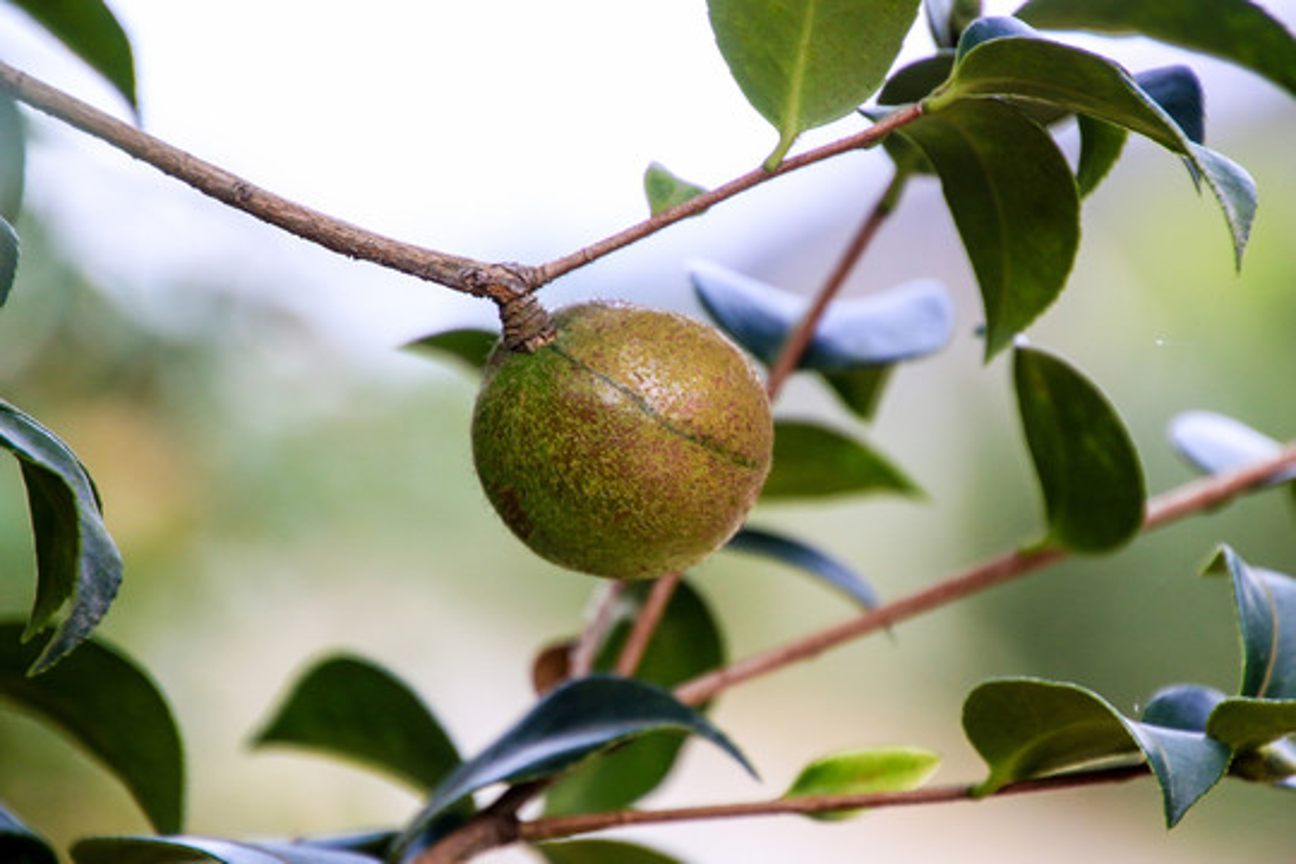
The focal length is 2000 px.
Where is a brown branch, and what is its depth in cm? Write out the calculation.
Pixel: (817, 805)
Endpoints: (519, 829), (1143, 776)
Size in the image = sqrt((1143 - 519)^2 + (829 - 776)^2) = 626 px
Physical size: about 8.4 cm
Depth = focal length * physical size / size in the image = 2000 * 8.4 / 626 = 26.8 cm
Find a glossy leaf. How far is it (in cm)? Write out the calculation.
Pixel: (1098, 102)
Endpoints: (973, 49), (1254, 188)
Size in the image = sqrt((1254 - 973)^2 + (188 - 49)^2) = 313 px
Physical size: about 3.4 cm
Depth = focal length * physical size / size in the image = 2000 * 3.4 / 313 = 21.7 cm
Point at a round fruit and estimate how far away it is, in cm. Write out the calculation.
Pixel: (622, 440)
Endpoints: (474, 442), (771, 438)
Size in the image = sqrt((771 - 474)^2 + (442 - 438)^2) = 297 px
Physical size: about 3.4 cm
Depth = focal length * physical size / size in the image = 2000 * 3.4 / 297 = 22.9 cm
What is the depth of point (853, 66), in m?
0.228
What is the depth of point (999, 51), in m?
0.219
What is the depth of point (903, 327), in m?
0.332
